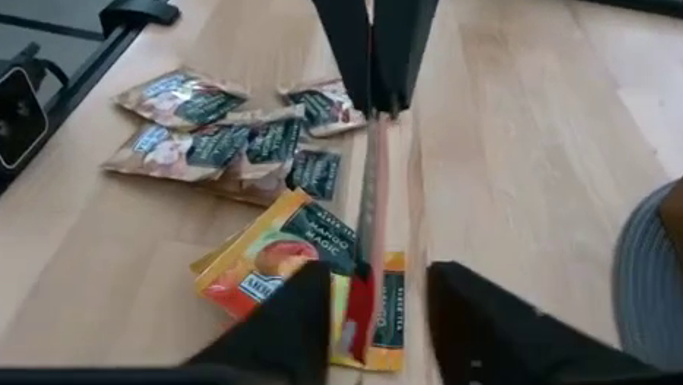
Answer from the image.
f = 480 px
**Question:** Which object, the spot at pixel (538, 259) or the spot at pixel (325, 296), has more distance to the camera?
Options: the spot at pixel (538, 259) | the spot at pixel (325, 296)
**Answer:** the spot at pixel (538, 259)

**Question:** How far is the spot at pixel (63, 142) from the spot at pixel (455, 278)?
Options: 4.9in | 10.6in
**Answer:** 10.6in

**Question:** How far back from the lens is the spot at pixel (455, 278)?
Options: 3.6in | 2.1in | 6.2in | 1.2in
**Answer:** 3.6in

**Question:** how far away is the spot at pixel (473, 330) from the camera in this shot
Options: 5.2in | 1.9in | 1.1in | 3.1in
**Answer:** 3.1in

